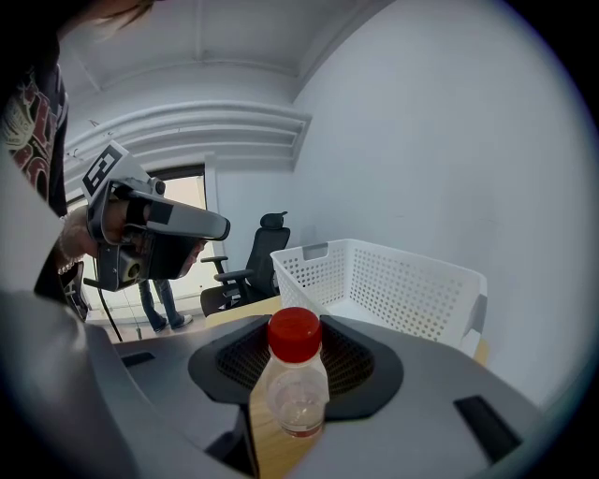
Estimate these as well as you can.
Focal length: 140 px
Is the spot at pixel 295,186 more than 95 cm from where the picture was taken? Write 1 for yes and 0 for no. 1
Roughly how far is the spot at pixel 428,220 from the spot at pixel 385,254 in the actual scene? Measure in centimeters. 45.5 cm
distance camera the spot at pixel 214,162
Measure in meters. 1.264 m
